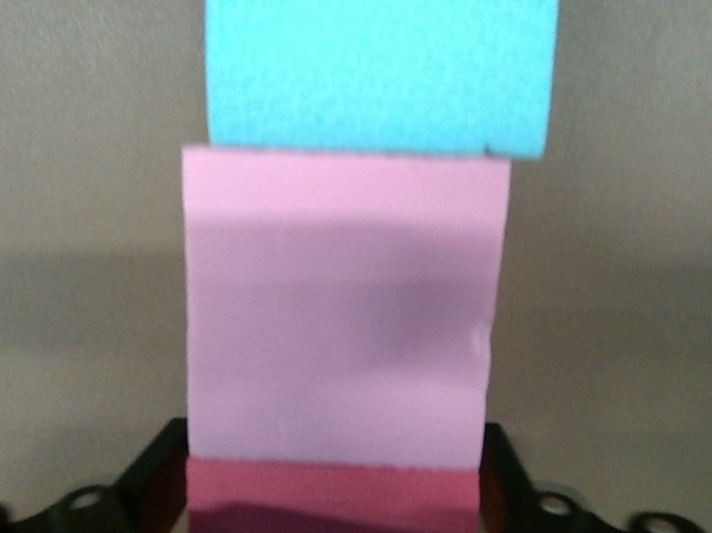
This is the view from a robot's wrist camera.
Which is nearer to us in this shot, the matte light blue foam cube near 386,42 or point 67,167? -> The matte light blue foam cube near 386,42
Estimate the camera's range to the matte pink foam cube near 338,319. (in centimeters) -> 10.1 centimeters
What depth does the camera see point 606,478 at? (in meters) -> 0.162 meters
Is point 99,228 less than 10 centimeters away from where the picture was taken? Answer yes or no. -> No
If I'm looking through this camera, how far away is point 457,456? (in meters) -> 0.107 meters
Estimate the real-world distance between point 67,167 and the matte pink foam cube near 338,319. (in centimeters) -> 10.4 centimeters
